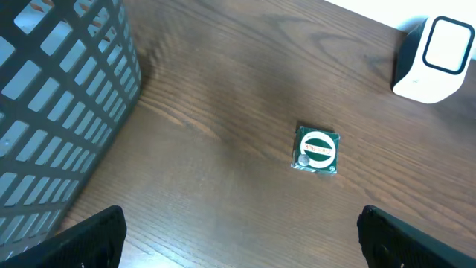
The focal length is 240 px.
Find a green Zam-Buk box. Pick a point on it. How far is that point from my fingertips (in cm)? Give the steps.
Where the fingertips would meet: at (237, 220), depth ≈ 9.5 cm
Green Zam-Buk box: at (316, 142), depth ≈ 36.6 cm
Ahead = object depth − fingertip depth = 36.6 − 9.5 = 27.1 cm
Right of the fingertips ≈ 11.7 cm
Down from the fingertips ≈ -2.2 cm
Straight-line distance = √(ahead² + right² + down²) = √(27.1² + 11.7² + (-2.2)²) = 29.6 cm
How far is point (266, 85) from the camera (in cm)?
41.6
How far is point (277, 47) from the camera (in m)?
0.44
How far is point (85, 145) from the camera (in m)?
0.27
